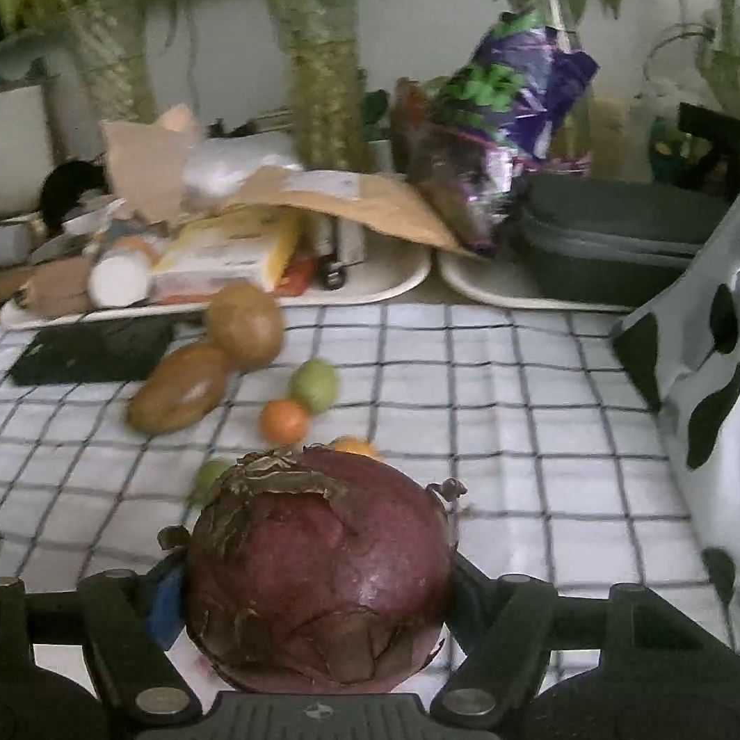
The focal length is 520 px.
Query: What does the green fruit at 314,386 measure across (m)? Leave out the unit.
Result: 0.029
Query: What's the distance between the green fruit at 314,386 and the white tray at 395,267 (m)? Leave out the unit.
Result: 0.169
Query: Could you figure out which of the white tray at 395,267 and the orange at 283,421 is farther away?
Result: white tray
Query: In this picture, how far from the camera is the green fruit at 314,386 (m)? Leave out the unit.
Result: 0.301
